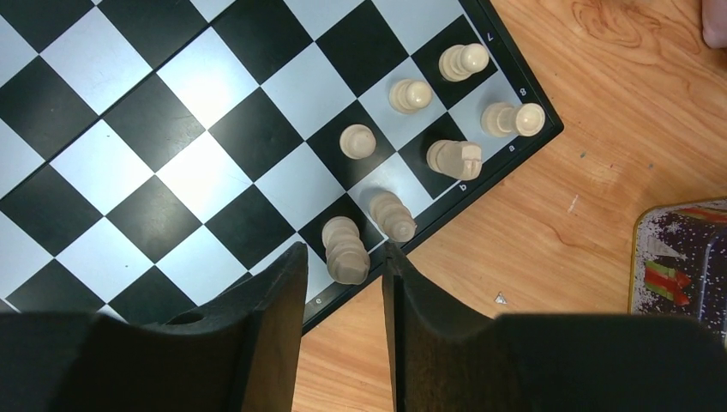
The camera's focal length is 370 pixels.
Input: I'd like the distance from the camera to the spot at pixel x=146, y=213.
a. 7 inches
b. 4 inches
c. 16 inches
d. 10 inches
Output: a.
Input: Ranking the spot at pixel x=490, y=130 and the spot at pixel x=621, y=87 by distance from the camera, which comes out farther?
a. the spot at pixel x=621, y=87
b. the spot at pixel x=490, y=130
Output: a.
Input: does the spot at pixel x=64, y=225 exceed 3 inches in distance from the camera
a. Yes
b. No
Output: a.
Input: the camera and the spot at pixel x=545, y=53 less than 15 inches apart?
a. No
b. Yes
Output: b.
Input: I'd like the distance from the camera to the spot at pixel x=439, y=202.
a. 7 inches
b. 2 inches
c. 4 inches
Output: a.
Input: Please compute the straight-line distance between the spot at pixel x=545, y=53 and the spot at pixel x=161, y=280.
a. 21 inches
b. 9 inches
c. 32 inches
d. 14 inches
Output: b.
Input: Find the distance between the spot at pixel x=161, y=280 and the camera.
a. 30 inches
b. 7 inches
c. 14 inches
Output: b.
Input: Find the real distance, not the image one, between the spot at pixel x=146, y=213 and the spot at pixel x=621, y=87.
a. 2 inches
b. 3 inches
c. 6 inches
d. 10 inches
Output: d.
